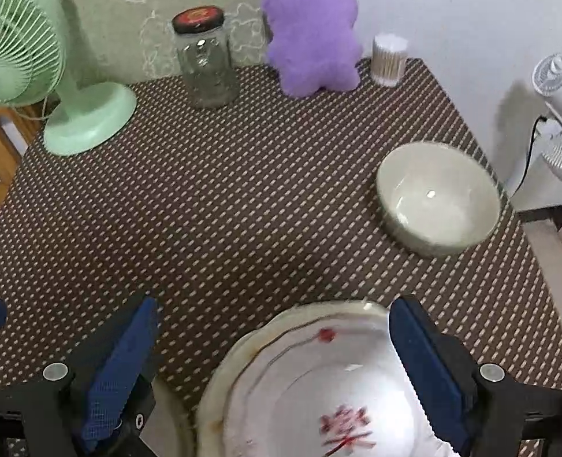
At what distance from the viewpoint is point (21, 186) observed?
1.383ft

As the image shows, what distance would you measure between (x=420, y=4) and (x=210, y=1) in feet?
1.14

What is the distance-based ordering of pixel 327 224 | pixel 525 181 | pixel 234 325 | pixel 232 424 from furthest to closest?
pixel 525 181 > pixel 327 224 > pixel 234 325 > pixel 232 424

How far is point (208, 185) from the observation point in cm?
40.3

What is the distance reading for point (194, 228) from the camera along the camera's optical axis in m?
0.37

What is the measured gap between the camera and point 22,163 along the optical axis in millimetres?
450

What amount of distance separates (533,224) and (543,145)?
2.521ft

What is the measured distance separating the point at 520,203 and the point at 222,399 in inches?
48.12

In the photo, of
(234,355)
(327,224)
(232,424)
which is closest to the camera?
(232,424)

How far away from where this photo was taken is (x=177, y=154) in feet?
1.43

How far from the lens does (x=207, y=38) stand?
1.282 ft

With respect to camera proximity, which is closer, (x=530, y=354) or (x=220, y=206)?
(x=530, y=354)

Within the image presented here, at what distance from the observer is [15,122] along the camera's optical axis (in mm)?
525

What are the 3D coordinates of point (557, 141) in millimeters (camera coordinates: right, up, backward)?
(549, 159, -531)

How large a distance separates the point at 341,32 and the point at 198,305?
0.38 meters

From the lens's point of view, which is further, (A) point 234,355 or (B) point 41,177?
(B) point 41,177

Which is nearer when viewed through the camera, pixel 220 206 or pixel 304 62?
pixel 220 206

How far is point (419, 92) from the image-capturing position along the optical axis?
488 mm

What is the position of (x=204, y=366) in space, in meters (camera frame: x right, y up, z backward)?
(-0.066, -0.120, -0.289)

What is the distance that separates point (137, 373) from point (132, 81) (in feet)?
1.93

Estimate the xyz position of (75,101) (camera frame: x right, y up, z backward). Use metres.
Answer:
(-0.314, 0.189, -0.453)

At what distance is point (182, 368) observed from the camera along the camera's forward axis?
0.29m

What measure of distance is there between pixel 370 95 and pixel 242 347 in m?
0.40
